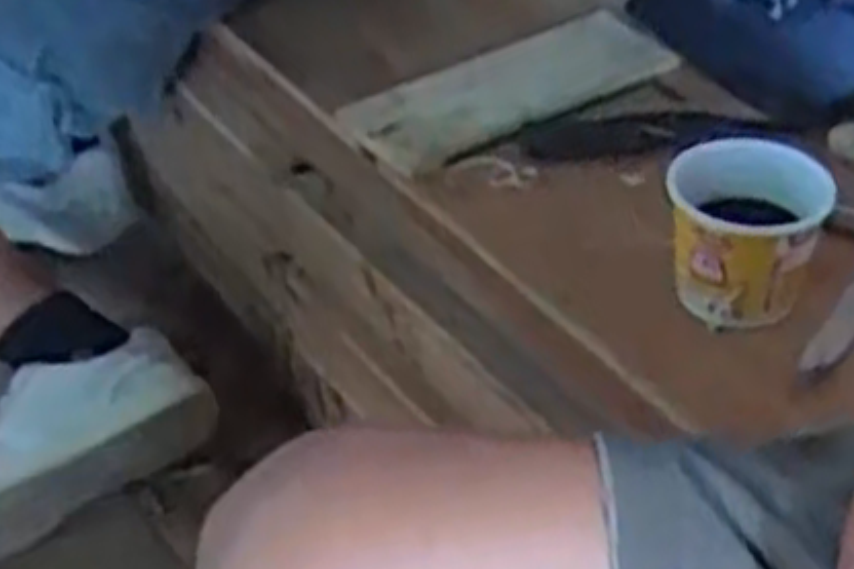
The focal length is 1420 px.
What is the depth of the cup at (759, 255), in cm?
82.4
